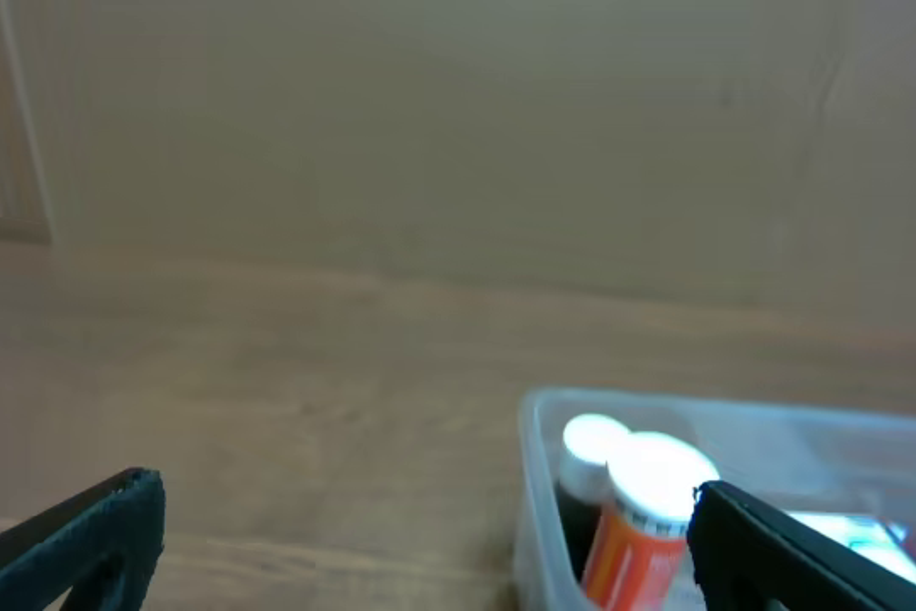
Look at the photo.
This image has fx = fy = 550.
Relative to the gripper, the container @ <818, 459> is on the right.
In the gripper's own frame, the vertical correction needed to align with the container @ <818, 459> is 12.7 cm down.
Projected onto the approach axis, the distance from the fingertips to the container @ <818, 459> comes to 15.3 cm.
